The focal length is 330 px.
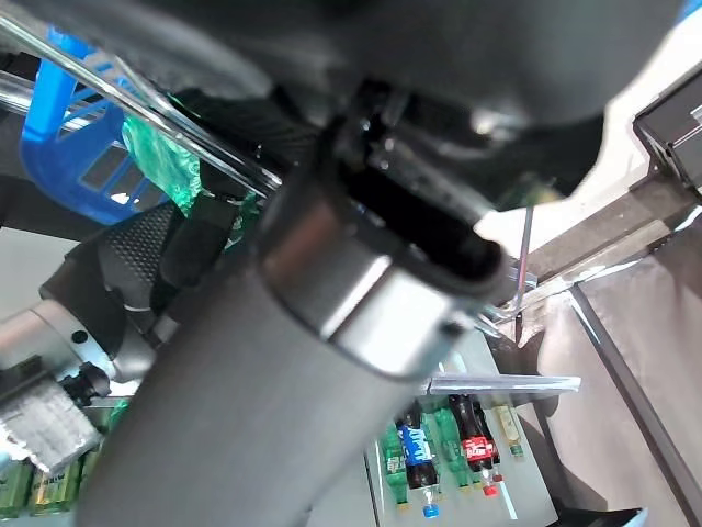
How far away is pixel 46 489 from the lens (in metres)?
0.484

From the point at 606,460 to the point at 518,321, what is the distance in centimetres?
63.5

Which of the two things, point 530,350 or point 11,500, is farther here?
point 530,350

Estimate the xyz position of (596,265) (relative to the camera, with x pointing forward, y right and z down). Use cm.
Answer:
(132.1, 97.4, -5.3)

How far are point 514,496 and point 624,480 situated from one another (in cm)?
51.0

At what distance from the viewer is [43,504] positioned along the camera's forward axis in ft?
1.569

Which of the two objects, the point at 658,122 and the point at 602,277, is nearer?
the point at 658,122

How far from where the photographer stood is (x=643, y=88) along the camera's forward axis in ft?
2.712

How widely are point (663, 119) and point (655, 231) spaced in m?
0.497

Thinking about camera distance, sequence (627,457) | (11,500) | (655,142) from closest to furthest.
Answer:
(11,500)
(655,142)
(627,457)

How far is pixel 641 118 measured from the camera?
2.925 feet

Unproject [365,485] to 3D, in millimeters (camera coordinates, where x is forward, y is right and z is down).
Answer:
(832, 34, 520)

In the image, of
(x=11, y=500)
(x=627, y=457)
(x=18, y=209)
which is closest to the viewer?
(x=11, y=500)

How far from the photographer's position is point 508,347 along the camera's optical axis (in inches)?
65.04

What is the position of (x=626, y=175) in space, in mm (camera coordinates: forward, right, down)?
(1119, 934, -351)

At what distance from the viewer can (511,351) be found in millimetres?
1631

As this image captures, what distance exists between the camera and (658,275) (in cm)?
126.4

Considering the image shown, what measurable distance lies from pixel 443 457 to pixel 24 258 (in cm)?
113.2

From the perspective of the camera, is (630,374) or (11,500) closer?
(11,500)

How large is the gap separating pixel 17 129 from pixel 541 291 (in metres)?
1.690

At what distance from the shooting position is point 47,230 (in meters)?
0.683

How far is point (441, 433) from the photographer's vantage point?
101.5 centimetres
